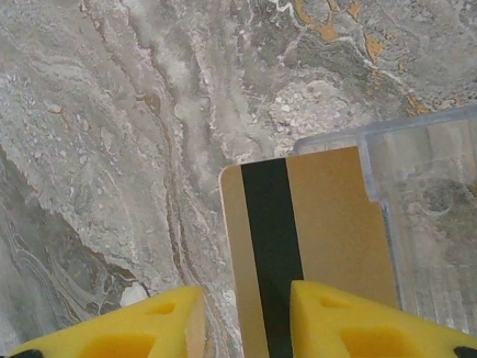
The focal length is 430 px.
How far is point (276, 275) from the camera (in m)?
0.094
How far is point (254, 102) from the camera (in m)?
0.150
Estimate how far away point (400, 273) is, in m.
0.127
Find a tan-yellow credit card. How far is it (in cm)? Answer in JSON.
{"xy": [303, 220], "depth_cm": 9.4}
